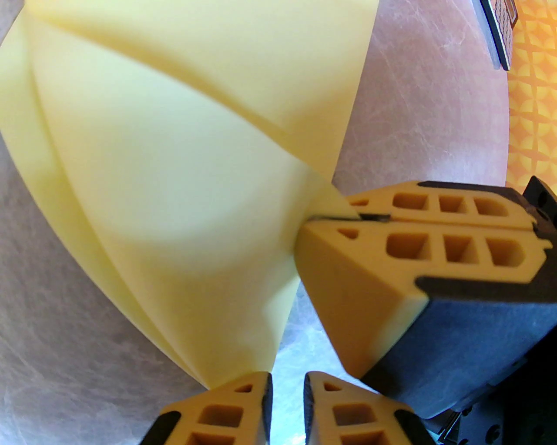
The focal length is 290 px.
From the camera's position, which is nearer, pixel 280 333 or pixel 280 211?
pixel 280 211

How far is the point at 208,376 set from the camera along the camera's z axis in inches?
3.18

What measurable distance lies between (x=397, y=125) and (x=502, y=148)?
13.73 inches

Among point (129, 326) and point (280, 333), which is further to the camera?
point (280, 333)

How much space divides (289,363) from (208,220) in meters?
0.075

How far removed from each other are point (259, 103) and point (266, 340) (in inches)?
2.91

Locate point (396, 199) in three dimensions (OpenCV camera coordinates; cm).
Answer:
(3.2, -0.9, 7.6)

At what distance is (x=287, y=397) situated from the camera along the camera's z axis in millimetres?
117

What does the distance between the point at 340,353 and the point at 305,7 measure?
3.89 inches

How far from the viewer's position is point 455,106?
15.3 cm

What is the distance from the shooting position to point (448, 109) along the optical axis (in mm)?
145

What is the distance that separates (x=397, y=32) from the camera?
0.097 meters

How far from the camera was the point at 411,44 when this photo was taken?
10.6cm

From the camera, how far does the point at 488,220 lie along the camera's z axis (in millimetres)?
58

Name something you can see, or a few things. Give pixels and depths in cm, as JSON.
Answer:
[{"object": "sheet", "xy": [173, 173], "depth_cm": 5.8}]

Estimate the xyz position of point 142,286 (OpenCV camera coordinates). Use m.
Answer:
(-0.031, 0.012, 0.060)

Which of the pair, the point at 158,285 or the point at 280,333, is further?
the point at 280,333

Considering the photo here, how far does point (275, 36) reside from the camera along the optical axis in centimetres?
6.5
